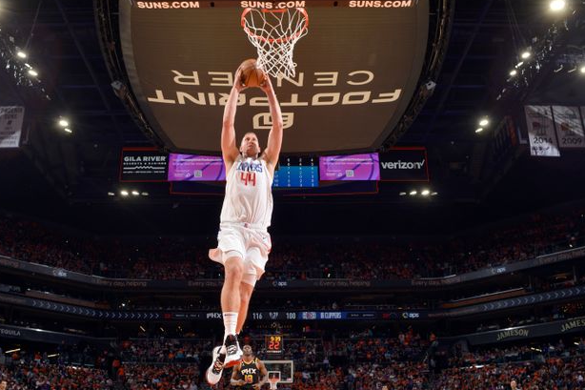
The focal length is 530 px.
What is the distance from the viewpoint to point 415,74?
387 inches

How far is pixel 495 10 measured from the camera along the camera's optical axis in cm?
1903

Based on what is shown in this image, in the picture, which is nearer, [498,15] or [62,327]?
[498,15]

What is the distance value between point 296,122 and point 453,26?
11.3m

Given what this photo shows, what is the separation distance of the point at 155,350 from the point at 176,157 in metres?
12.6

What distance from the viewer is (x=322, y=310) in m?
33.1

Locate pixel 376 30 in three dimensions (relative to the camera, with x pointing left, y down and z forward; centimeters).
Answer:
(-137, -268, 889)

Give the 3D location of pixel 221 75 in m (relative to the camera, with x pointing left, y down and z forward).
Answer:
(1.28, -2.13, 9.64)

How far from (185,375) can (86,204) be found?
11.6 meters

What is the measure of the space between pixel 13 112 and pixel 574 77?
2314 cm

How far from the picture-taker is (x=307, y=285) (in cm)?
3353

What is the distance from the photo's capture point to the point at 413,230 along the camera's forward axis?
37251 millimetres

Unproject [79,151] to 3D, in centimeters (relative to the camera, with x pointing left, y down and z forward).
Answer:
(1195, -246, 2977)

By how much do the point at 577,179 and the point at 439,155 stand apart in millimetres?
7652

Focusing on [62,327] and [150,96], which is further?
[62,327]

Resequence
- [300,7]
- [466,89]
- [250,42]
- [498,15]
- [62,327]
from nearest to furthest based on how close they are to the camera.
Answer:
[300,7] < [250,42] < [498,15] < [466,89] < [62,327]

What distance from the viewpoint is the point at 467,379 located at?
91.1 feet

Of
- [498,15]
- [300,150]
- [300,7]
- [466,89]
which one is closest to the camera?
[300,7]

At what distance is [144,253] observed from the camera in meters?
36.9

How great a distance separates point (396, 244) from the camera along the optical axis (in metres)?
38.3

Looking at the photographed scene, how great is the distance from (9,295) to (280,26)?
1074 inches

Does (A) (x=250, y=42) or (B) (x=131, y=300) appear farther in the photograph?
(B) (x=131, y=300)

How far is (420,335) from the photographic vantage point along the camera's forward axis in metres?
35.1
